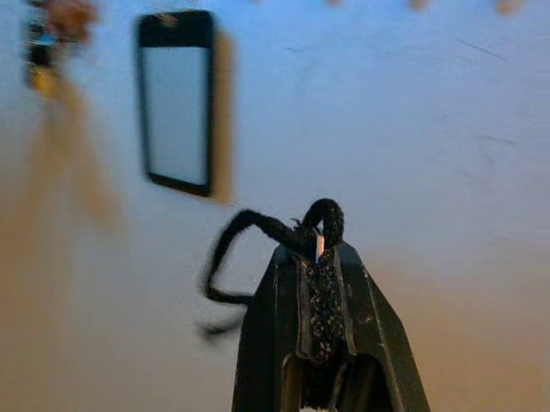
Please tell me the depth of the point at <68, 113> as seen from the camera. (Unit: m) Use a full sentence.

From the viewpoint of this photo, the point at <68, 113> is 0.268 m away.

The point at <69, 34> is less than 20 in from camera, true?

yes

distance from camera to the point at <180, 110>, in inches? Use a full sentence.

The distance between the lens and the point at <180, 110> is 9.0 in.

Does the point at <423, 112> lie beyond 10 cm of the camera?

yes

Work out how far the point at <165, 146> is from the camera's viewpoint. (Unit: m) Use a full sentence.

The z-distance from the camera to the point at <165, 146> is 0.245 m.

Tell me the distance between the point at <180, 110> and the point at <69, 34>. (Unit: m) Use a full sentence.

The point at <180, 110> and the point at <69, 34> sit about 0.098 m from each other.

